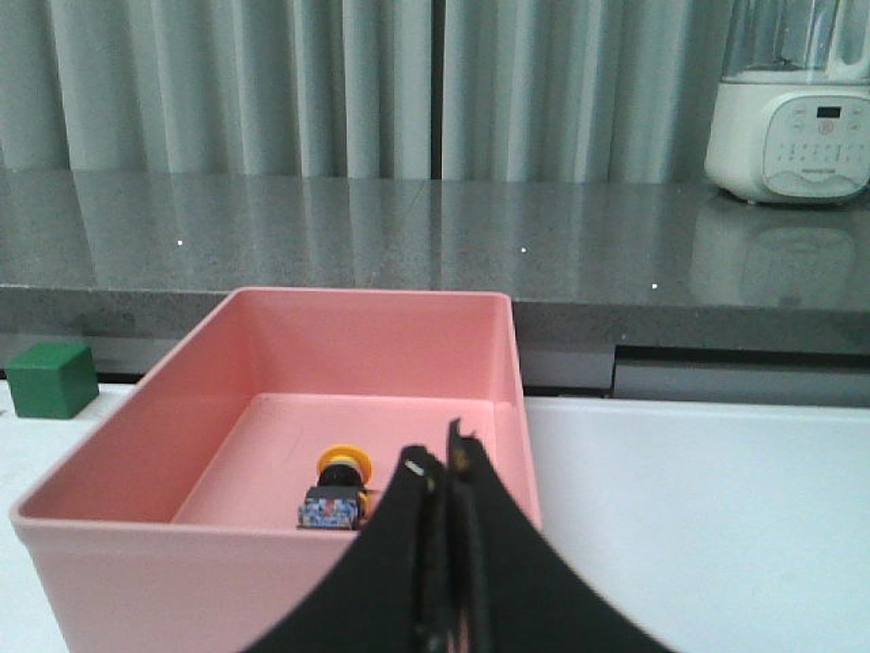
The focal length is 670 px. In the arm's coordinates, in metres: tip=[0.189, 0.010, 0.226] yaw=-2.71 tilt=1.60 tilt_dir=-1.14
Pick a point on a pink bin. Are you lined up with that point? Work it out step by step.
Pink bin: at (165, 540)
Going straight down, the gripper lands: below the picture
Gap right in the picture ≈ -0.122 m
Gap up in the picture ≈ 0.146 m
Picture right, in the arm's axes = (cos(yaw), sin(yaw)) = (cos(-2.71), sin(-2.71)) = (-0.908, -0.418)
Picture up, in the arm's axes = (-sin(yaw), cos(yaw)) = (0.418, -0.908)
Move = gap right * picture right + gap up * picture up = -0.122 * (-0.908, -0.418) + 0.146 * (0.418, -0.908) = (0.172, -0.082) m
Target = tip + move = (0.189, 0.010) + (0.172, -0.082) = (0.361, -0.072) m
Distance to move = sqrt(0.172^2 + (-0.082)^2) = 0.191 m
Lined up (within 0.02 m)? 0.191 >= 0.02, so no
